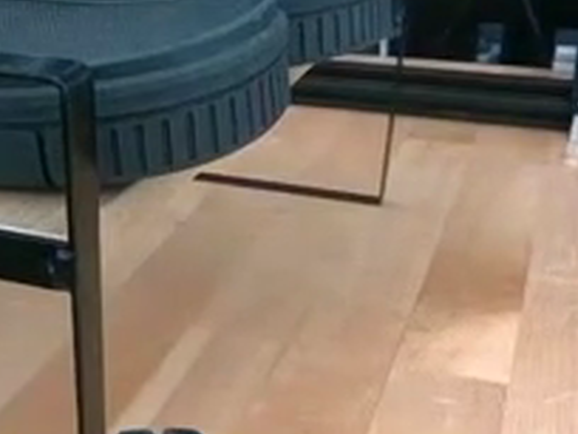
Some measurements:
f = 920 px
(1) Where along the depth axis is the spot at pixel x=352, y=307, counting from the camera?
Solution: 46 cm
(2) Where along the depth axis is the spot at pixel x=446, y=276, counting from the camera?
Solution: 50 cm
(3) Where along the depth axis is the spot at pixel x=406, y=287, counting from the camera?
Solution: 48 cm
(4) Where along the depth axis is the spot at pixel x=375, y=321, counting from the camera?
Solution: 45 cm
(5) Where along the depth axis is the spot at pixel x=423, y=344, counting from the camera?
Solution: 43 cm
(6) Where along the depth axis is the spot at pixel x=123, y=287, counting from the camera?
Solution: 46 cm
